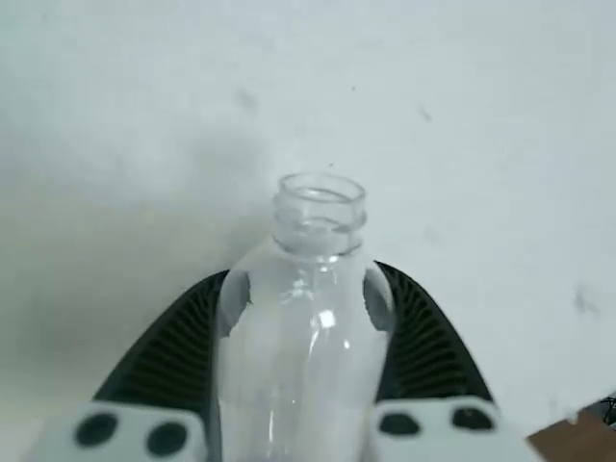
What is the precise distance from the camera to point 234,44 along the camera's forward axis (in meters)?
0.119

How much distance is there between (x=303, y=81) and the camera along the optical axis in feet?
0.417

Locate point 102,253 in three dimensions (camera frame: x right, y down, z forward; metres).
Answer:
(-0.060, 0.006, 0.121)

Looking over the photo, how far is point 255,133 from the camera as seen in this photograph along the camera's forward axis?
0.127 meters

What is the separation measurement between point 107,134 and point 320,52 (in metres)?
0.063

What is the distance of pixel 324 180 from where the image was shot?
135 mm

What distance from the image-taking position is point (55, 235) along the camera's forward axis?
11.6 centimetres

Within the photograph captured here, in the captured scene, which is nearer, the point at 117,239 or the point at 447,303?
the point at 117,239

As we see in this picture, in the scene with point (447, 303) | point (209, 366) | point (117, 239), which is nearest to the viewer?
point (209, 366)

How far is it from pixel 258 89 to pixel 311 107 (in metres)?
0.017

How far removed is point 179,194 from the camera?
12.4 centimetres

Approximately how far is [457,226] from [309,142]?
0.064 m

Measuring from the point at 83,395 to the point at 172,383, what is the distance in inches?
2.39

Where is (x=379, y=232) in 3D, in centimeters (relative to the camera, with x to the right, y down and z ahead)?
(2.1, 0.0, 14.7)

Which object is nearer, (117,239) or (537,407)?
(117,239)

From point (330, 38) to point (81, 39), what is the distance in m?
0.065

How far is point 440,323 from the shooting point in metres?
0.103

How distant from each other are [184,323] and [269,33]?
3.19 inches

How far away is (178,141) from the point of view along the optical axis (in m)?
0.120

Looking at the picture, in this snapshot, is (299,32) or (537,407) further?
(537,407)

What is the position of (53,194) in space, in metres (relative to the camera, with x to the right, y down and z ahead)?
(-0.069, -0.010, 0.113)

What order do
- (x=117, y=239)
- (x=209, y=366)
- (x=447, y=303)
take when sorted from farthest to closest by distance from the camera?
(x=447, y=303) > (x=117, y=239) > (x=209, y=366)

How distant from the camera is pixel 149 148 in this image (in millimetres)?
118
